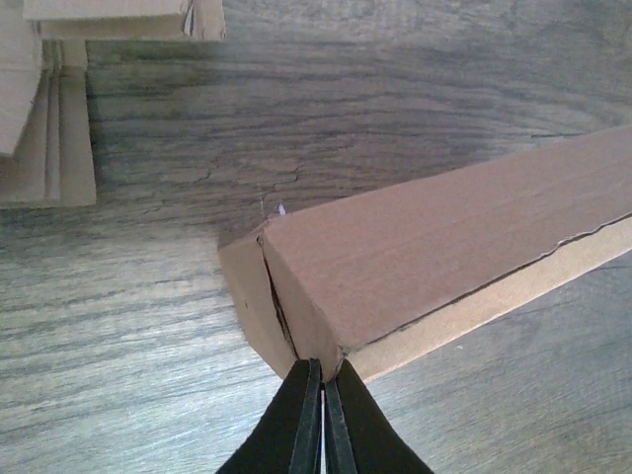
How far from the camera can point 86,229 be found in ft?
0.551

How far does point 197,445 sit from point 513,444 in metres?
0.215

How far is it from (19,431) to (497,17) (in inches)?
13.63

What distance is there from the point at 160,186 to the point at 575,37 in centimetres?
30.8

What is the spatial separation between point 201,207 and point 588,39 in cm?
30.8

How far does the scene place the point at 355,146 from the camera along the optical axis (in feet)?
0.710

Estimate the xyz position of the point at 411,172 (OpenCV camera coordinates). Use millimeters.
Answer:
(54, -41, 230)

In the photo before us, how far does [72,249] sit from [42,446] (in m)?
0.085

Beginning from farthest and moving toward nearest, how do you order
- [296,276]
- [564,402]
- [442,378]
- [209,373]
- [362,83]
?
[564,402]
[442,378]
[362,83]
[209,373]
[296,276]

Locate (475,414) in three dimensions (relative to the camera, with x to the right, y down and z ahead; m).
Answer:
(0.103, 0.115, 0.254)

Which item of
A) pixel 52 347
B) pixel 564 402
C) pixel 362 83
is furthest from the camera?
pixel 564 402

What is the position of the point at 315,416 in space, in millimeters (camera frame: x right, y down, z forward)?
(-1, 33, 72)

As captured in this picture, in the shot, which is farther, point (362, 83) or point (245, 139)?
point (362, 83)

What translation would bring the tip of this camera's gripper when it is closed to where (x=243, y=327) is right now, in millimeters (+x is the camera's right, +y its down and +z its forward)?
(-38, 8, 95)

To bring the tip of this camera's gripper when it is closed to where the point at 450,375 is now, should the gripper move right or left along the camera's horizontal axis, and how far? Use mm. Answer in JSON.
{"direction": "right", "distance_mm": 83}

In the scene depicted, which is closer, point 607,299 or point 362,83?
point 362,83

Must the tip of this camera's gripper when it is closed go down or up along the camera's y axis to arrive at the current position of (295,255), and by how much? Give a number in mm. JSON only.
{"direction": "up", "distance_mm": 30}

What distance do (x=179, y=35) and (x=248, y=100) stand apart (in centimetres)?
4.7

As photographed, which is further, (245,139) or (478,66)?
(478,66)

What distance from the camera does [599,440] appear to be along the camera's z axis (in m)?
0.303

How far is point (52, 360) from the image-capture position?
164 mm

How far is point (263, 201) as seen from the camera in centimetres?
19.7

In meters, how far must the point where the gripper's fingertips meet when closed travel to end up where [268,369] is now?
0.113

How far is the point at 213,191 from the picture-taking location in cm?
18.8

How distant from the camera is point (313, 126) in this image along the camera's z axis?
20.7 centimetres

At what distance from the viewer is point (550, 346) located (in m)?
0.279

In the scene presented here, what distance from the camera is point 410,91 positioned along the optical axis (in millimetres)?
229
